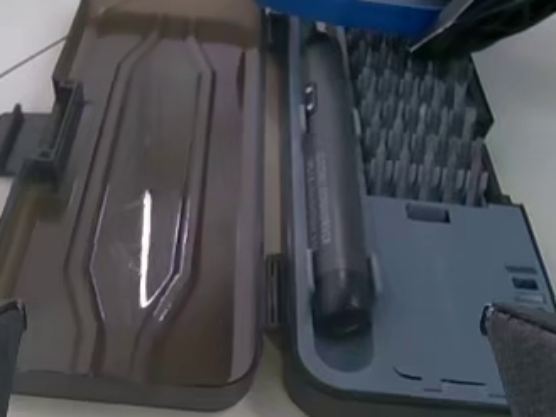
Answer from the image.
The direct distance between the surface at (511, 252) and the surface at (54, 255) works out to 14.1cm.
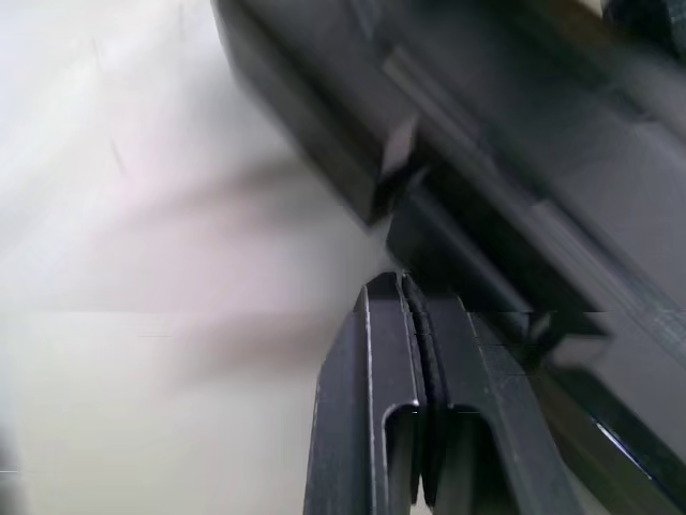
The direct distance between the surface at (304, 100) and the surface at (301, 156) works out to 3.2cm.
